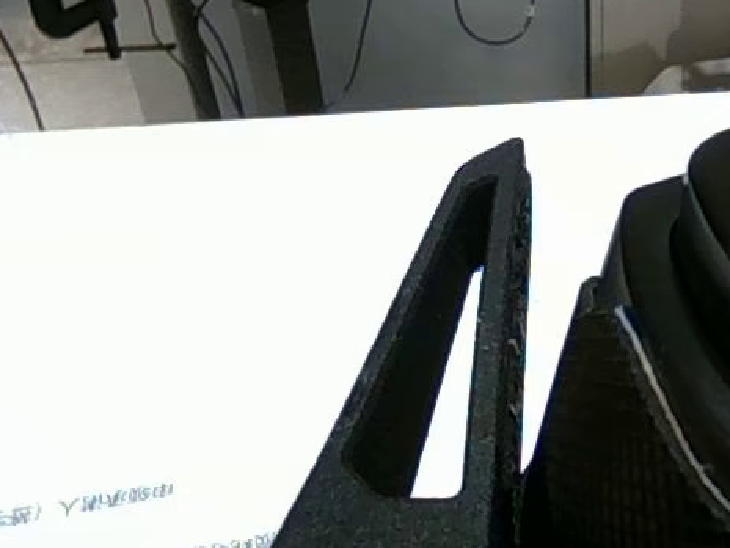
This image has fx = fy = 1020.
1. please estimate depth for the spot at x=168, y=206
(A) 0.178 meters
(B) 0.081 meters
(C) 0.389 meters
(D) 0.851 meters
(C)
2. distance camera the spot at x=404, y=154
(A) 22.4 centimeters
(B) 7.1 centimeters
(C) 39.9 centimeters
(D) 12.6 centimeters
(C)
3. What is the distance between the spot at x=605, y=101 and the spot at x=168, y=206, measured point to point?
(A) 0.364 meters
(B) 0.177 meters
(B)
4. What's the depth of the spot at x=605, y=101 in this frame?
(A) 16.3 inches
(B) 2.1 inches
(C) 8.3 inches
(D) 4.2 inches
(A)
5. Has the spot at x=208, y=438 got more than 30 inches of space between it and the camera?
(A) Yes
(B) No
(B)
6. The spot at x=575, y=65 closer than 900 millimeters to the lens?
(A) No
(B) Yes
(A)
